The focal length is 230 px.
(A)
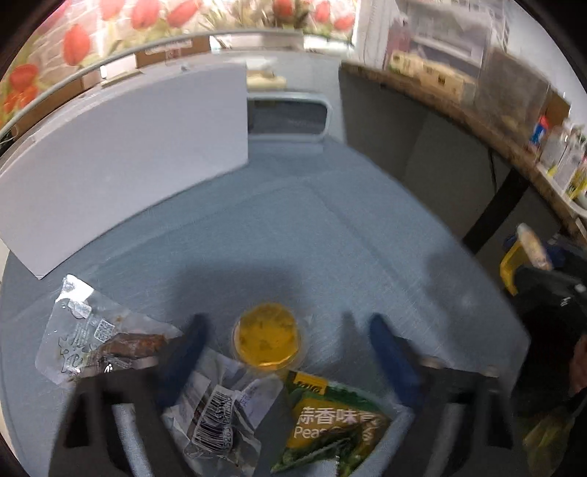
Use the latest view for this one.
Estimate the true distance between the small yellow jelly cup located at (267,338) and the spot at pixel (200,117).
About 18.6 centimetres
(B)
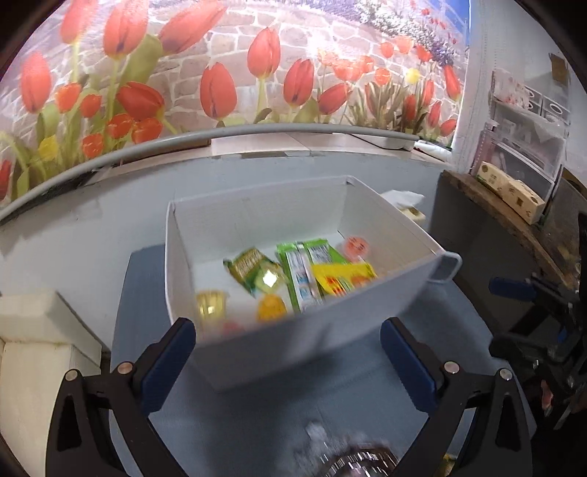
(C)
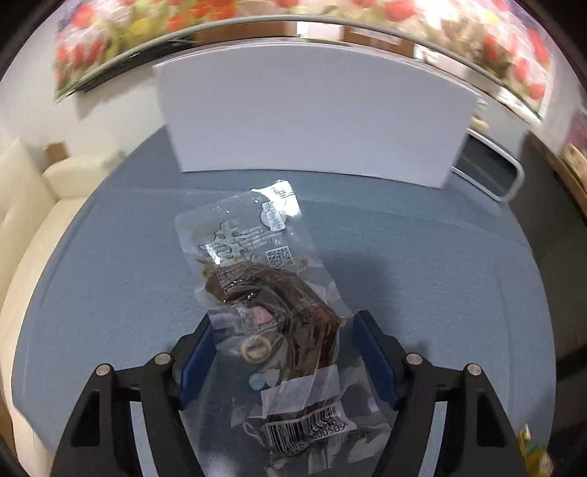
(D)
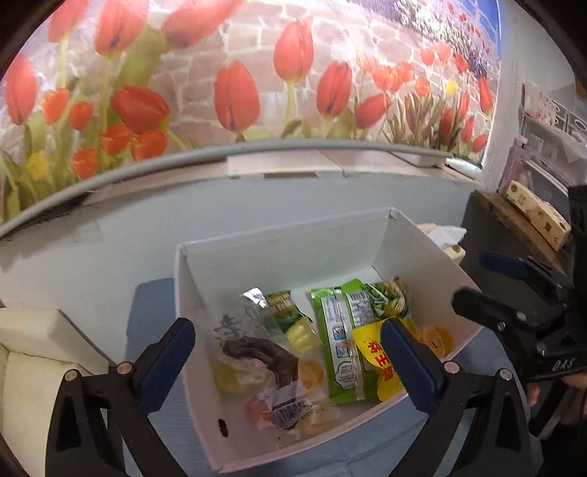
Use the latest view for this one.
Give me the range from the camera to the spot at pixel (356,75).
About 25.4 centimetres
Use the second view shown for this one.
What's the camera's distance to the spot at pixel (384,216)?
About 30.6 centimetres
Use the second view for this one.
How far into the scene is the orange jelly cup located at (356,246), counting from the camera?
About 34.9 centimetres
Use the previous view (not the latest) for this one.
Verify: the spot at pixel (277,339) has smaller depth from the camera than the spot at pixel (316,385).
No
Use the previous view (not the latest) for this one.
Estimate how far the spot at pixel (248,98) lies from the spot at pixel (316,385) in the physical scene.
About 19.9 centimetres
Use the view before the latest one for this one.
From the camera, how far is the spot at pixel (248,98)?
About 14.8 centimetres
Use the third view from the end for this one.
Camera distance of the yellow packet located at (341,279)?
About 26.9 centimetres
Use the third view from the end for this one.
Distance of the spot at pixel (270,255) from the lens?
About 35.9 centimetres
